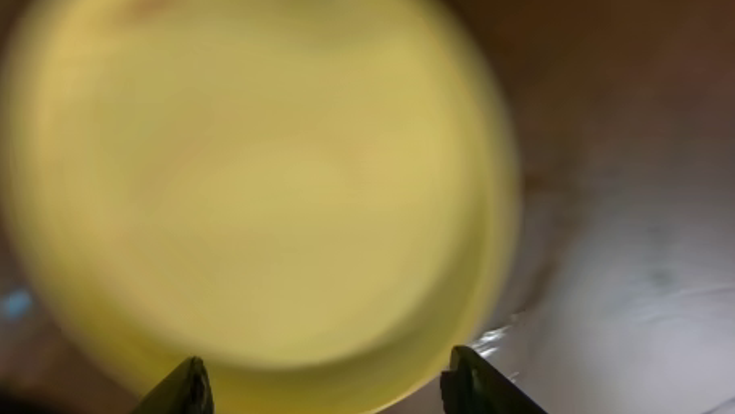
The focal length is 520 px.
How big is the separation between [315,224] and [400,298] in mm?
43

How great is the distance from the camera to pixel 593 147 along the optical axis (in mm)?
172

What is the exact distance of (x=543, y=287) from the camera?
19.1cm

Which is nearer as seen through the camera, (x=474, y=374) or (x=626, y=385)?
(x=474, y=374)

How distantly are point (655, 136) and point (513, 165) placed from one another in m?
0.04

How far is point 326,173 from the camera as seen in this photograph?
0.19 m

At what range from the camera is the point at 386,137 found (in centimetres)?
18.4

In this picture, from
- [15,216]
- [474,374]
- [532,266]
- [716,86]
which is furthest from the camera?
[15,216]

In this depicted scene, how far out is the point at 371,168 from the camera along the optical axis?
0.19 meters

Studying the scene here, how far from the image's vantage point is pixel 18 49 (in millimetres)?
206

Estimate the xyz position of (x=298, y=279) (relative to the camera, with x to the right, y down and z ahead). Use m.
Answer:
(-0.027, 0.028, 0.204)

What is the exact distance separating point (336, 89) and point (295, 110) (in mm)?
17

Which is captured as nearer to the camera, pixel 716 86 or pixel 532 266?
pixel 716 86

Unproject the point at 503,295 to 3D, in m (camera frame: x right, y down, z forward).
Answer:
(0.049, 0.032, 0.195)

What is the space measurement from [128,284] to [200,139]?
0.07 m

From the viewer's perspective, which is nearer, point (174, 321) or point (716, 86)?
point (716, 86)

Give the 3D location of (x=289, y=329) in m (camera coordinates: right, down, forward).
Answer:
(-0.032, 0.050, 0.211)

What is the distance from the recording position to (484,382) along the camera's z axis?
7.9 cm

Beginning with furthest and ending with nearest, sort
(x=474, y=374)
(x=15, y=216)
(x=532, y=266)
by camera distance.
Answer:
(x=15, y=216), (x=532, y=266), (x=474, y=374)

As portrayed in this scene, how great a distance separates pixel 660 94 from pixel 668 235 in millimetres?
46

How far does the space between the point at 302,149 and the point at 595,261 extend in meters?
0.11

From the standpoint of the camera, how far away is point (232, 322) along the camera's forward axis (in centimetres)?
21.4

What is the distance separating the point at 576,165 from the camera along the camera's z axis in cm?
17.5
